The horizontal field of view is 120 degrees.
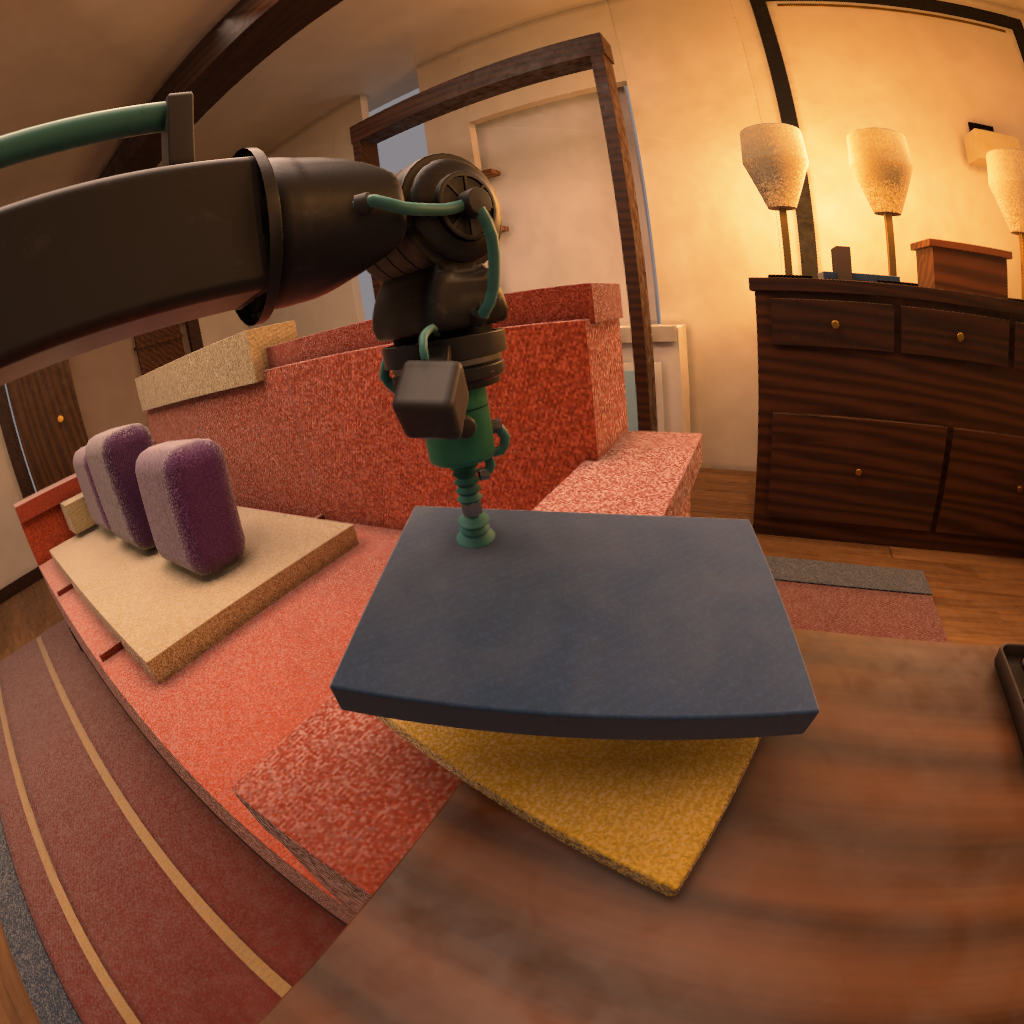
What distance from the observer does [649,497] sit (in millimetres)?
768

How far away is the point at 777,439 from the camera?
174.3cm

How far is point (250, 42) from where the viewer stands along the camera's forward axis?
4.331ft

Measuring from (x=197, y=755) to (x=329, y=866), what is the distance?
537mm

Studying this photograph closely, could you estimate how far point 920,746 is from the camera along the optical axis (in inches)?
8.08

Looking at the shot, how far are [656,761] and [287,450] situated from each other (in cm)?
148.2

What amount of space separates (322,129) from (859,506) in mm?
4417

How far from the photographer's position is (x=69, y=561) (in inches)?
52.30

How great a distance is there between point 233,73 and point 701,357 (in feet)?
10.067

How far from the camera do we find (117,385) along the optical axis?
3172 millimetres

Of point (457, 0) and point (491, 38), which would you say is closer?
point (457, 0)

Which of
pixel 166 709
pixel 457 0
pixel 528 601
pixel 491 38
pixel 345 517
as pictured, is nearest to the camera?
pixel 528 601

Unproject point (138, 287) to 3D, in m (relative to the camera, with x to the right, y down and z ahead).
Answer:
(-0.132, -0.080, 0.125)

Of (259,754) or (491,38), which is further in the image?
(491,38)

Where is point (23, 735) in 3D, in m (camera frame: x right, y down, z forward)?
(-1.968, 0.900, 1.110)

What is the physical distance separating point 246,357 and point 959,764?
67.36 inches

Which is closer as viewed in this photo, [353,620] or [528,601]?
[528,601]

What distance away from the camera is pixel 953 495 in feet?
4.655

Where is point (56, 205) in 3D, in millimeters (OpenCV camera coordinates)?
(-157, -106, 92)

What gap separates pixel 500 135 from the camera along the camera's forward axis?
2526 mm

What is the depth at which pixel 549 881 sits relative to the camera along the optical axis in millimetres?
197

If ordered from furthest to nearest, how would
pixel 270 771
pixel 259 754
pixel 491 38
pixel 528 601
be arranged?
pixel 491 38 → pixel 259 754 → pixel 270 771 → pixel 528 601

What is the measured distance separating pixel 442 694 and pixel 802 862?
206mm
